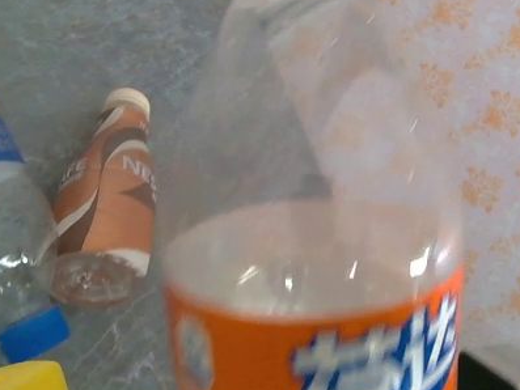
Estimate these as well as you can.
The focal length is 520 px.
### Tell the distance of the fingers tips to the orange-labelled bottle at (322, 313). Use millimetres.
Approx. 14 mm.

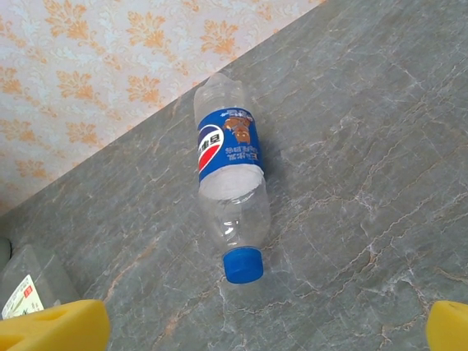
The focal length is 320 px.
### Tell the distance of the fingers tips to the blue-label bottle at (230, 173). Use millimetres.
Approx. 191 mm.

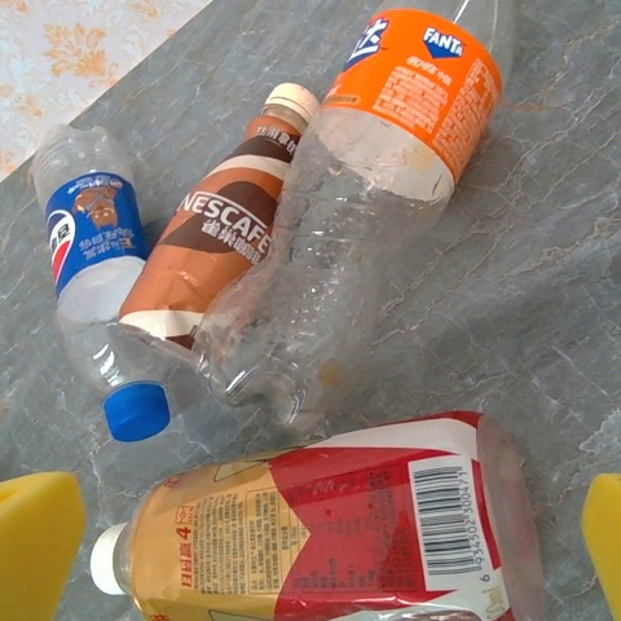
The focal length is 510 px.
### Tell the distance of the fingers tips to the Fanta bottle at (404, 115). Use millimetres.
Approx. 151 mm.

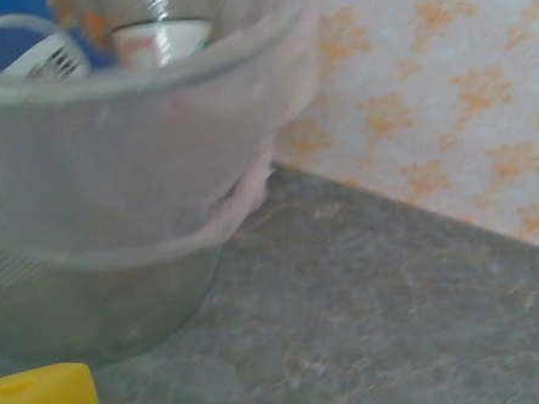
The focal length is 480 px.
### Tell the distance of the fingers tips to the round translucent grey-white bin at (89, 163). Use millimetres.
Approx. 124 mm.

